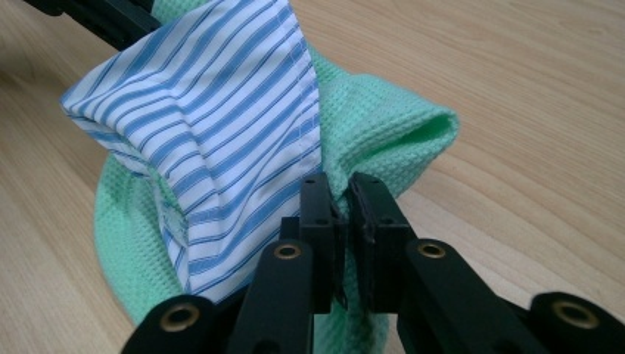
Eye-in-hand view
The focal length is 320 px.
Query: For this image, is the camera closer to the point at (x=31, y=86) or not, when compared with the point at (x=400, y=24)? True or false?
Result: True
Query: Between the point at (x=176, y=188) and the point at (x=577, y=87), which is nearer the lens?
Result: The nearer one is the point at (x=176, y=188).
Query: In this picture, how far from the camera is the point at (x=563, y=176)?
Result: It's about 16.1 centimeters away.
